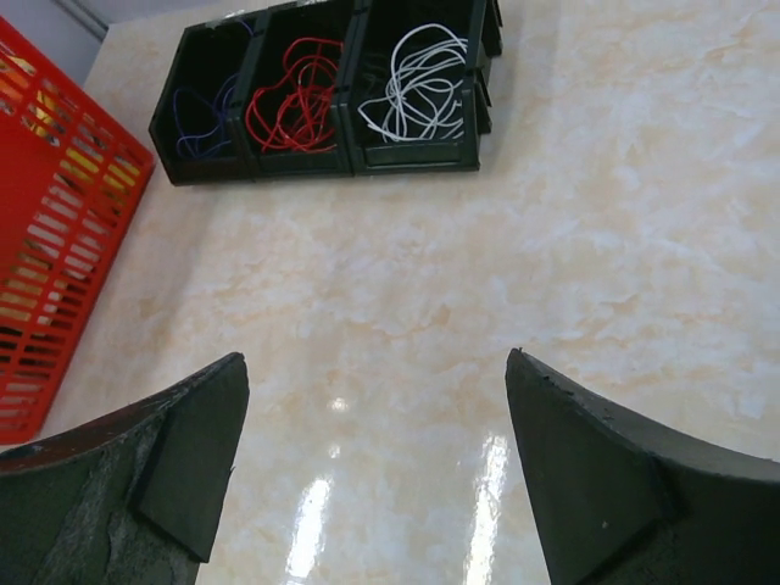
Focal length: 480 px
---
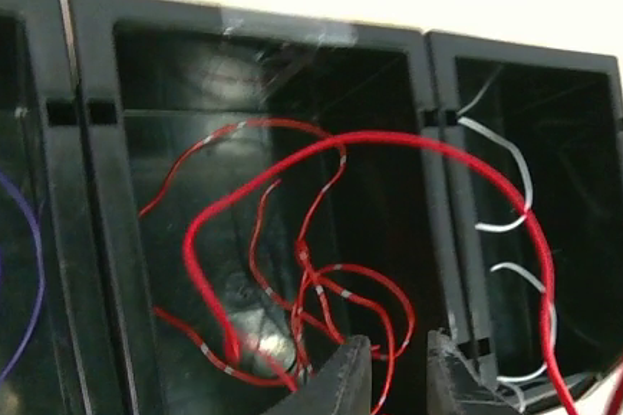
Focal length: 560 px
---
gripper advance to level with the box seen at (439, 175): 8 centimetres
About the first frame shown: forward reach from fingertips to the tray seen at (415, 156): 29 centimetres
